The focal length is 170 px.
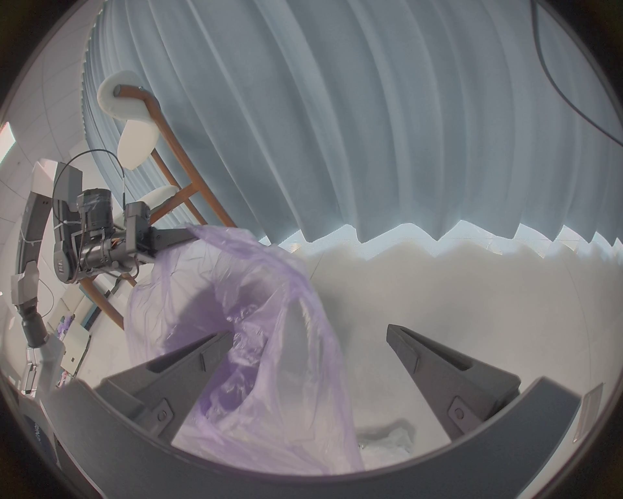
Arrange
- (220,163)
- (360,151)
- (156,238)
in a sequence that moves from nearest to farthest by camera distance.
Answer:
(156,238) → (360,151) → (220,163)

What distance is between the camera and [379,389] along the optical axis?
0.237 meters

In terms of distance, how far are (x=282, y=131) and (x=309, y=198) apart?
0.202 metres

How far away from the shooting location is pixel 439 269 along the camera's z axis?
35.1 centimetres

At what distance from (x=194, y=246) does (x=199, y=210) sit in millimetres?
566

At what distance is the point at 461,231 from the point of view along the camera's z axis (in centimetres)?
38.7

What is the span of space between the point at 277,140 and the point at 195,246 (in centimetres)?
34.6

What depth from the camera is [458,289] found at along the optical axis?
29.5 cm

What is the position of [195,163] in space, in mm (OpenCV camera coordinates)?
(-450, -335, 530)

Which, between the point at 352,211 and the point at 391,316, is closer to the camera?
the point at 391,316

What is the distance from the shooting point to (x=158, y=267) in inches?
7.26

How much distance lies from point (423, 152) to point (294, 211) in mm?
386

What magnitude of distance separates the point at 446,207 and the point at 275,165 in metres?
0.457

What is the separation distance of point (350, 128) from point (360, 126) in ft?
0.093

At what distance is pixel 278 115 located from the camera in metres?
0.353

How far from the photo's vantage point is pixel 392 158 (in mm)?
372

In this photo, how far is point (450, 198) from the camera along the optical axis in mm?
326

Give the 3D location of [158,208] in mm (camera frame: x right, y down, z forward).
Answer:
(-402, -107, 339)

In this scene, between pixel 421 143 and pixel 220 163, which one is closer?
pixel 421 143

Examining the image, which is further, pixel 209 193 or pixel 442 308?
pixel 209 193

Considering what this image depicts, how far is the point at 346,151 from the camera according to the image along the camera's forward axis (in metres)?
0.338

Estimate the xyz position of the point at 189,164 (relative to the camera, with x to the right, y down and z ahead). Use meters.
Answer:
(-0.298, -0.208, 0.329)

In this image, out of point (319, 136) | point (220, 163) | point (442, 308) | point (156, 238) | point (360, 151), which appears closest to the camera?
point (156, 238)
